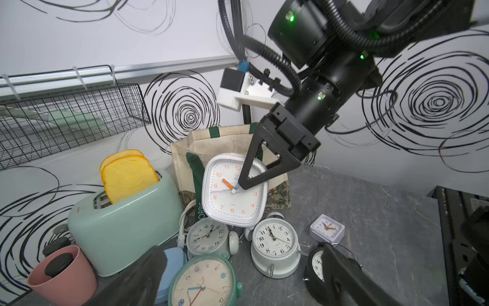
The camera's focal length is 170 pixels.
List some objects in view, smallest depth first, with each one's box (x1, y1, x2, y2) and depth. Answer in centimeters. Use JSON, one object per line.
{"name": "blue plastic object", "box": [237, 61, 249, 73], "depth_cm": 22.8}
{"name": "white round alarm clock", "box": [202, 153, 268, 228], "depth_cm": 24.9}
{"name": "green round alarm clock", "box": [168, 254, 243, 306], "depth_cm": 33.3}
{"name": "pink cup", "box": [27, 245, 97, 306], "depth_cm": 34.5}
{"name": "white round alarm clock", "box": [251, 218, 301, 279], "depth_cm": 37.5}
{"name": "mint green toaster", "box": [67, 170, 183, 277], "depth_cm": 37.7}
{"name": "blue plastic object", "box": [155, 247, 187, 304], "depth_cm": 38.9}
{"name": "yellow bread slice", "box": [102, 155, 158, 204], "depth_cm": 40.5}
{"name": "yellow bread slice", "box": [99, 149, 144, 173], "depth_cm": 41.4}
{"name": "white round alarm clock", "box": [187, 218, 239, 260], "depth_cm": 42.3}

